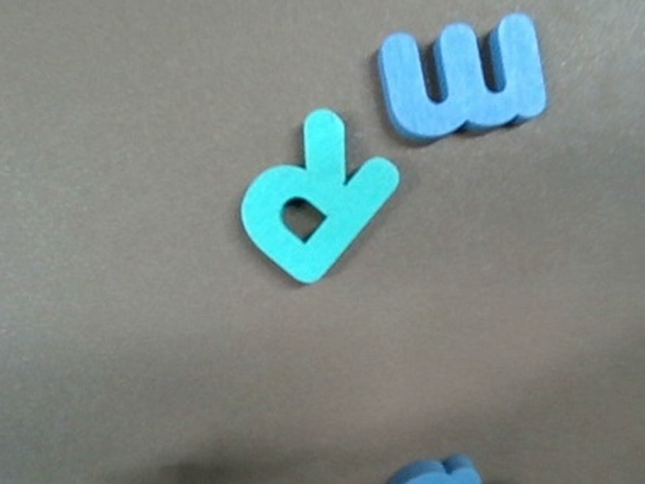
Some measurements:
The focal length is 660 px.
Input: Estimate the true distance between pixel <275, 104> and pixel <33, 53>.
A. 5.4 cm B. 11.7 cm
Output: A
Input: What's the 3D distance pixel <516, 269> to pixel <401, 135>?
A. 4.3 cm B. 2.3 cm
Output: A
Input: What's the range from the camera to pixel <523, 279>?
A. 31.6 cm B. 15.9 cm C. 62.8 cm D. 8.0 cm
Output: B
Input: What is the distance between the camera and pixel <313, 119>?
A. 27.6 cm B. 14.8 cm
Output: B
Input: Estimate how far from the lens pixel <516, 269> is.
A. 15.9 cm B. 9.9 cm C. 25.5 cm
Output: A
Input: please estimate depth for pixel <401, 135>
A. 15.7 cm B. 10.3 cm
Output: A
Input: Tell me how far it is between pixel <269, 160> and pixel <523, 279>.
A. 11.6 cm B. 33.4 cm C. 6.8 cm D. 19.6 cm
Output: C
